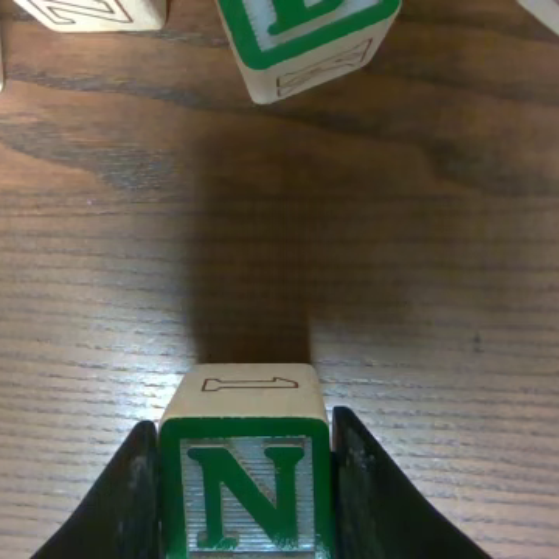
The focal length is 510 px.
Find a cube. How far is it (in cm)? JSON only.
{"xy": [244, 426], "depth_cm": 8.4}
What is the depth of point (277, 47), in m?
0.09
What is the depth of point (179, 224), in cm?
12.6
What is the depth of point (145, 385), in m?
0.13
